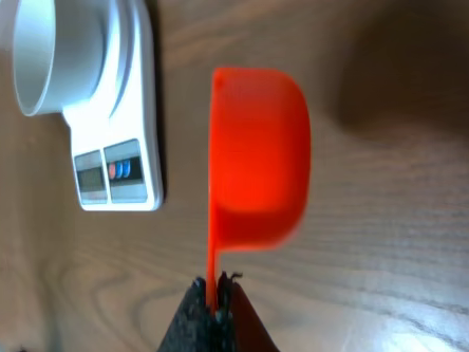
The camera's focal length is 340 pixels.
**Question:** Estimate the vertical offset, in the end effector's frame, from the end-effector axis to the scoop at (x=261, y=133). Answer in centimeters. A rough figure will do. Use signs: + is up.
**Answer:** 4

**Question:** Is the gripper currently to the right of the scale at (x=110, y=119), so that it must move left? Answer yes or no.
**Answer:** Yes.

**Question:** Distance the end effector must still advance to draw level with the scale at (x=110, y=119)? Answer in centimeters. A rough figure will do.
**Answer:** 25

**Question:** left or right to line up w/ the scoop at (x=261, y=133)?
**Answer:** right

